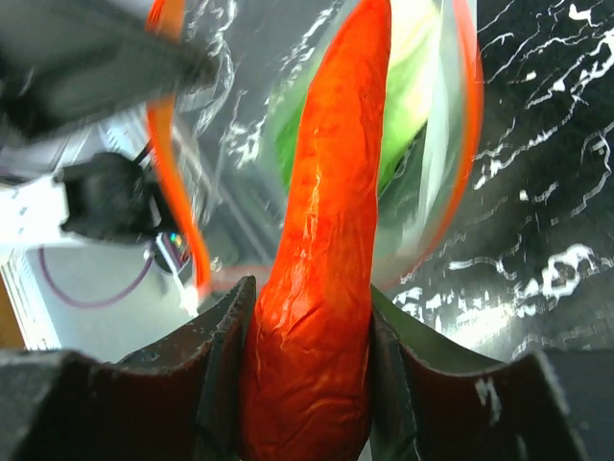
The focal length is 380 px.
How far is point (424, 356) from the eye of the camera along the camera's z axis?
72mm

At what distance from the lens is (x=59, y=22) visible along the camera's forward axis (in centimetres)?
13.2

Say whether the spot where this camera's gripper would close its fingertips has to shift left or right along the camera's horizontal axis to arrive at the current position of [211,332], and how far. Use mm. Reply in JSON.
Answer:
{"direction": "left", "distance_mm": 22}

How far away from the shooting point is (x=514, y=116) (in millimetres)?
288

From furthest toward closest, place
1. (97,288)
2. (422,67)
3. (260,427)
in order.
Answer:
(97,288) > (422,67) > (260,427)

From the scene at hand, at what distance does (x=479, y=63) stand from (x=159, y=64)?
0.26 metres

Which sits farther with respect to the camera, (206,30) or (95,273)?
(95,273)

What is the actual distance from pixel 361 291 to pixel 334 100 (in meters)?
0.06

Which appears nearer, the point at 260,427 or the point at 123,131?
the point at 260,427

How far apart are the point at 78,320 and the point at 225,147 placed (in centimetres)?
43.4

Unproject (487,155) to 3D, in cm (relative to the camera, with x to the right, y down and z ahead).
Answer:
(14.2, -6.4, 29.9)

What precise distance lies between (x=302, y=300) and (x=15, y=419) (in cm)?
7.2

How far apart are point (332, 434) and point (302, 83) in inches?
14.32

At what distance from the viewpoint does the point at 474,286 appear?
0.31 meters

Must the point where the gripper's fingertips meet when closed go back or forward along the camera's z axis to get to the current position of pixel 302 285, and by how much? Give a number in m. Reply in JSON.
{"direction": "back", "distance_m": 0.048}

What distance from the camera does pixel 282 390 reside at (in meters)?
0.09

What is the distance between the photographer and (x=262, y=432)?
0.295 ft

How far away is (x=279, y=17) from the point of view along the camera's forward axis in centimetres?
40.2

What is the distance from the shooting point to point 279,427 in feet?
0.29

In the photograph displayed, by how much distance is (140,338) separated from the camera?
0.55 metres

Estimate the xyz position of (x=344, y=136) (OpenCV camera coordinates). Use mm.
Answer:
(10, -28, 109)

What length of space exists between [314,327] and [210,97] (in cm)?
42.9

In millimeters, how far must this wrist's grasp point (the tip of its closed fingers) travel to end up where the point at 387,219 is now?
211

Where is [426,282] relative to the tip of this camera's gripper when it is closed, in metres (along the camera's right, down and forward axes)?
(0.102, 0.023, 0.178)

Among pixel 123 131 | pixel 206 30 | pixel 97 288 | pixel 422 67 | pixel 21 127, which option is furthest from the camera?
pixel 97 288

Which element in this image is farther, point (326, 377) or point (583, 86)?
point (583, 86)

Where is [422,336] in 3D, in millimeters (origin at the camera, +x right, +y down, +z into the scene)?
(26, 23, 86)
